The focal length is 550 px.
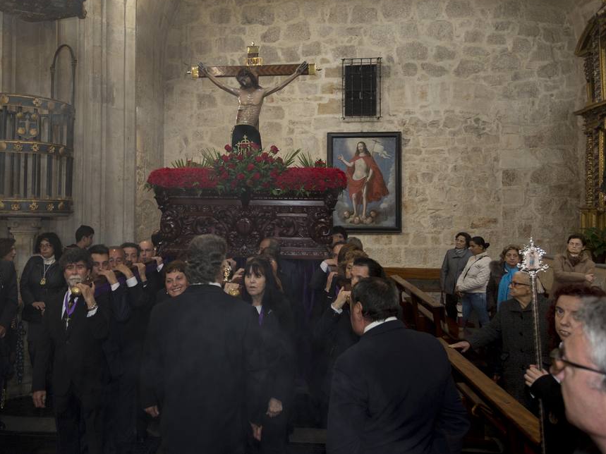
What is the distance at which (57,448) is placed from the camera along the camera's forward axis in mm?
3747

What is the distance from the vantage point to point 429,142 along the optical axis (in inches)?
432

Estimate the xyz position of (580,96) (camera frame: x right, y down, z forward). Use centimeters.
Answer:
(519, -247, 1083)

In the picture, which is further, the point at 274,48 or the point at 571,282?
the point at 274,48

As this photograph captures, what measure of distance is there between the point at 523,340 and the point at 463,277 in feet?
12.2

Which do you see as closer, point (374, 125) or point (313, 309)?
point (313, 309)

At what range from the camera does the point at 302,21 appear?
431 inches

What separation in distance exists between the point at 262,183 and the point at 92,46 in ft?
9.56

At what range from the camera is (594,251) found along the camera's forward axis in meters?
9.08

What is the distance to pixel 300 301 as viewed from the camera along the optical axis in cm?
567

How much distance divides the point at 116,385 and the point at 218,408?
177 centimetres

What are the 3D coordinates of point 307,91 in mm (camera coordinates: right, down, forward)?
(84, -2712, 10956)

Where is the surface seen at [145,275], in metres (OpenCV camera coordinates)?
(-1.39, 0.43, 4.77)

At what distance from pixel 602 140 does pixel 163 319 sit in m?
9.34

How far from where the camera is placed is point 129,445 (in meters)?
4.04

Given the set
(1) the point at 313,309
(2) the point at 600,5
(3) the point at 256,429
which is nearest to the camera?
(3) the point at 256,429

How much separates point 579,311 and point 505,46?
10.8 meters

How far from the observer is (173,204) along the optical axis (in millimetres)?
5889

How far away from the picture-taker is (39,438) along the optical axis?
441 centimetres

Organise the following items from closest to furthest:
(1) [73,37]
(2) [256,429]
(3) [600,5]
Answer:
(2) [256,429]
(1) [73,37]
(3) [600,5]

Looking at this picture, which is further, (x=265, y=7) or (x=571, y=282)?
(x=265, y=7)

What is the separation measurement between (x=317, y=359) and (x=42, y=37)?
185 inches

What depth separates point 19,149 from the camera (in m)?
5.19
